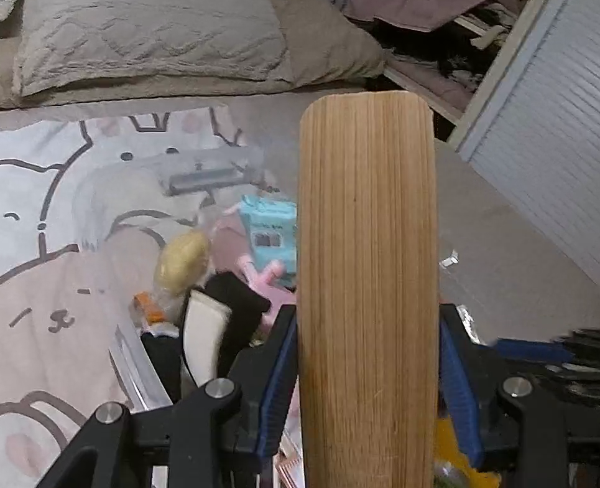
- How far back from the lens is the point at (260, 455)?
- 7.0 cm
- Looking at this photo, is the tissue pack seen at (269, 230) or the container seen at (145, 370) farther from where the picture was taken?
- the tissue pack
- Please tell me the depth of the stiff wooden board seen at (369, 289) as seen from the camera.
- 10.3 cm
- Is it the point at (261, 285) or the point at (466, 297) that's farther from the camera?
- the point at (466, 297)
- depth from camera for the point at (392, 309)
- 10.0 cm
